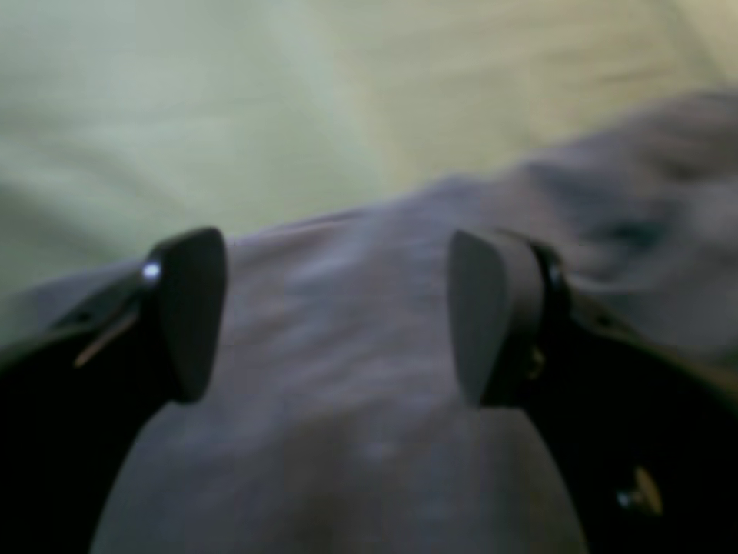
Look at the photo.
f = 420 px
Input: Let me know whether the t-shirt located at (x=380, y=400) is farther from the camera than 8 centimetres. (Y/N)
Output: Y.
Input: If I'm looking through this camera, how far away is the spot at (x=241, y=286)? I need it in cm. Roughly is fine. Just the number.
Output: 20
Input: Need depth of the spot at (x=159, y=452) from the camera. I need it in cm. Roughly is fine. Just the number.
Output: 17
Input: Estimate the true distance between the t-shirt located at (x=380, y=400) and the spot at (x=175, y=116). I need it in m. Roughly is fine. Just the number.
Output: 0.18
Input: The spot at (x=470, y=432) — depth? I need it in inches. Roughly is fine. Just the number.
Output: 7
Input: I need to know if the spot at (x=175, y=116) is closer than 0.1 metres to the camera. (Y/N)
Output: N.
